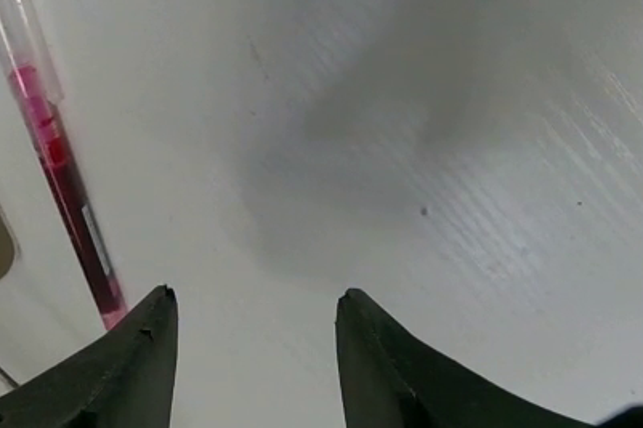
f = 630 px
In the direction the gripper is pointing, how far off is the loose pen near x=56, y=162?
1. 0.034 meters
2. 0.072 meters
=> 2
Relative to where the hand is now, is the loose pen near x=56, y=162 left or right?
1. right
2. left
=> 2
